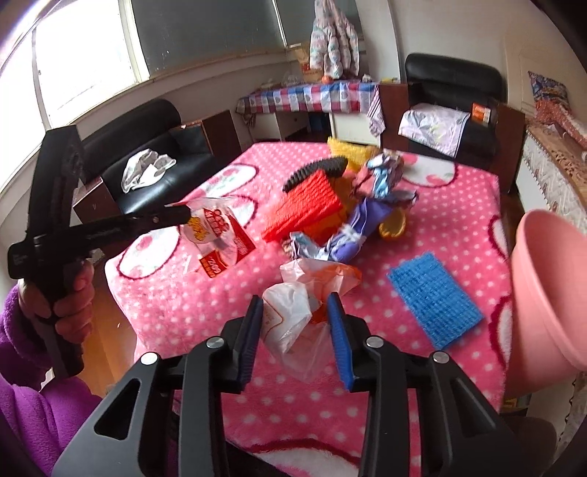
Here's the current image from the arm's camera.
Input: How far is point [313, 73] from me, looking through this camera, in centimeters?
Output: 141.2 cm
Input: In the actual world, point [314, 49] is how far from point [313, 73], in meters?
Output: 0.242 m
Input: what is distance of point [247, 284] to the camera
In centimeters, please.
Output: 22.0 cm
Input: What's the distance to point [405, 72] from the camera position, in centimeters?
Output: 122.0 cm
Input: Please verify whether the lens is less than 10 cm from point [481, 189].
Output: no
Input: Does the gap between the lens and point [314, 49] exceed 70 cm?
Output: yes
